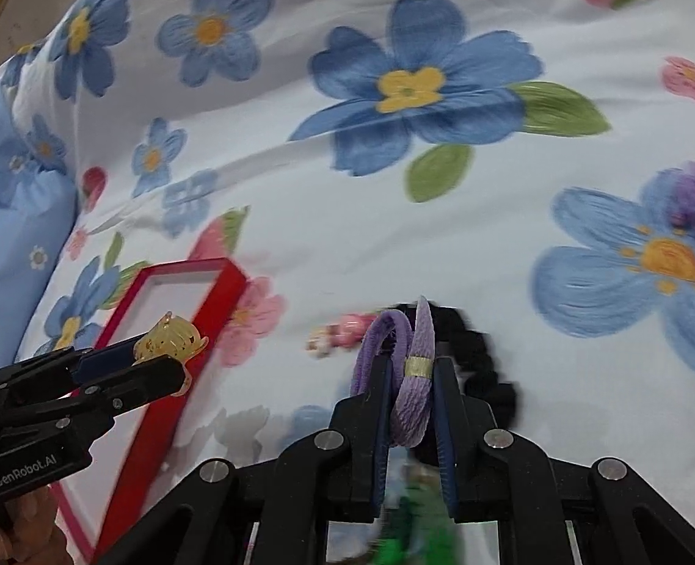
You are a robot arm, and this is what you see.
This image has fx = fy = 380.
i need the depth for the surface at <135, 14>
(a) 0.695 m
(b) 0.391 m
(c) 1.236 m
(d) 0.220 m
b
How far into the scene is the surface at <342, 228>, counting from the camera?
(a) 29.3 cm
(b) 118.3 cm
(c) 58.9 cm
a
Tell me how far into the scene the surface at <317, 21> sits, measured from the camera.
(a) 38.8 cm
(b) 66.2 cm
a
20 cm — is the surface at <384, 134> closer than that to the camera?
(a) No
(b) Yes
a
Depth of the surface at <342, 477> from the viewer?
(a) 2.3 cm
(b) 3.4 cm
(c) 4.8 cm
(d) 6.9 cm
d
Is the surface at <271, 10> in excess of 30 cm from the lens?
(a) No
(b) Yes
b
